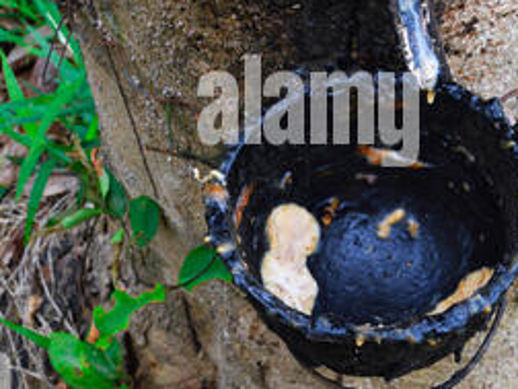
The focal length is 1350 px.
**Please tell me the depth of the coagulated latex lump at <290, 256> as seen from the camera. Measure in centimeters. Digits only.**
57.7

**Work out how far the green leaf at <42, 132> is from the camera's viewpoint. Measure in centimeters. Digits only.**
70.3

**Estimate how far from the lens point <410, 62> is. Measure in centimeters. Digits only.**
50.8

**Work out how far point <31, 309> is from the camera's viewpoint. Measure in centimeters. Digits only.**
78.1

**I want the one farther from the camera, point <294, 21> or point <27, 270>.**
point <27, 270>

